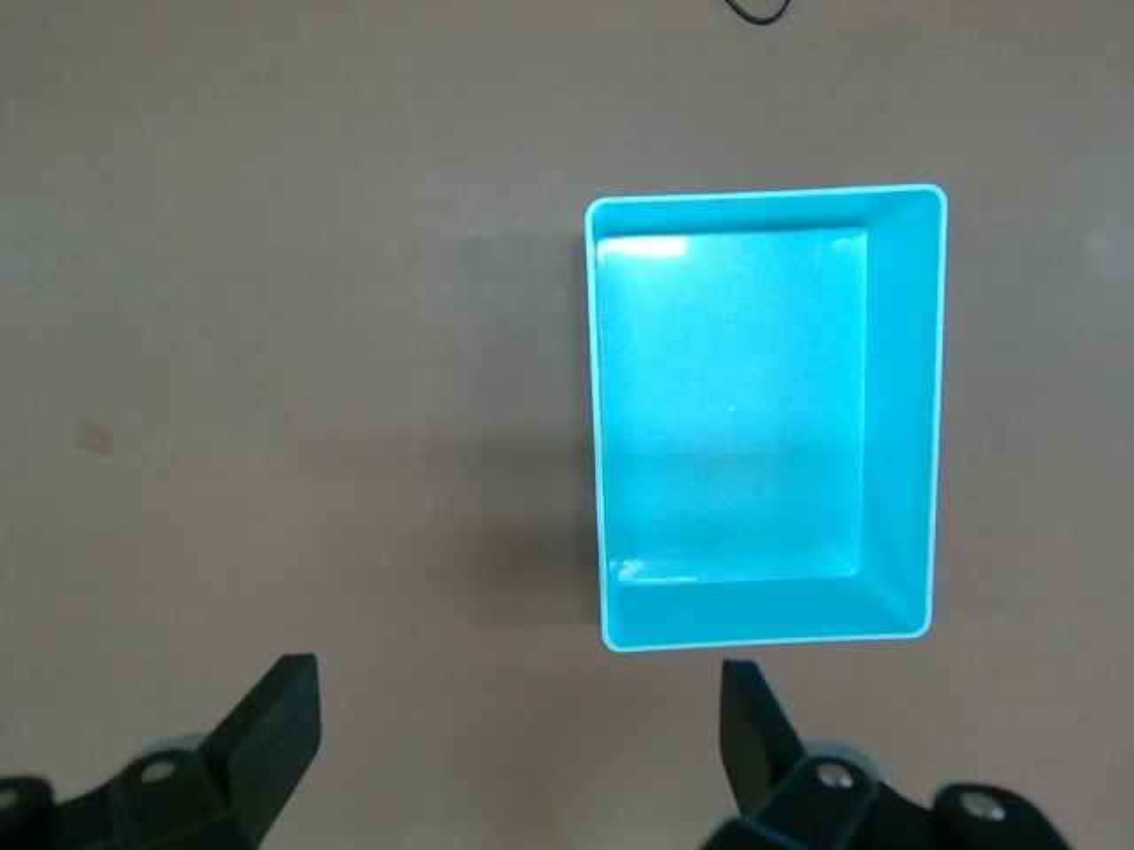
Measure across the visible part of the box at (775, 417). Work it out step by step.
Actual size ≈ 25.6 cm
Edges: (594, 425), (939, 411)
Size in pixels = √((939 - 594)² + (425 - 411)²) = 345 px
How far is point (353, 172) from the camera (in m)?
0.54
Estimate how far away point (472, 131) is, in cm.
53.9
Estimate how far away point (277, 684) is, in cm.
13.3
